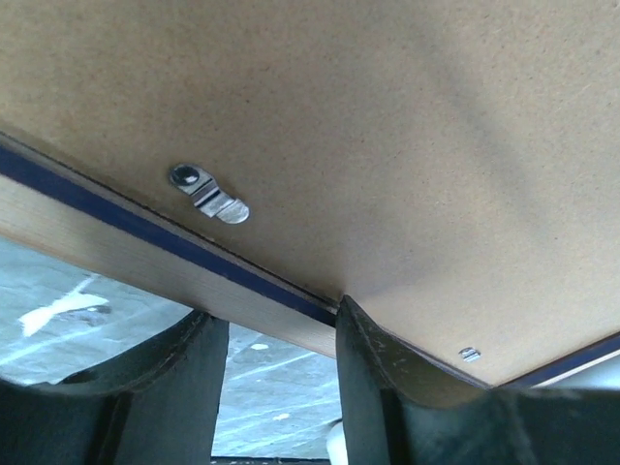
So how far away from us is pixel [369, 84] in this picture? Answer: 8.8 centimetres
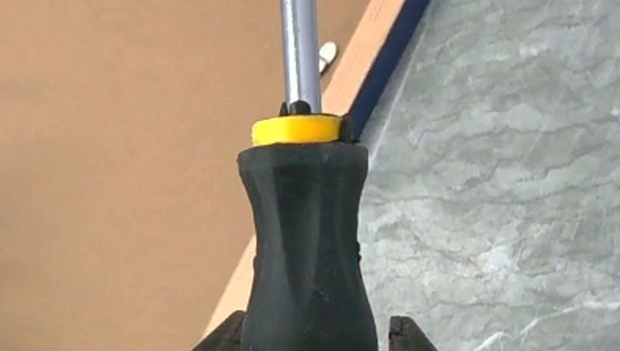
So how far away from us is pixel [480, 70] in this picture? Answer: 28.0 centimetres
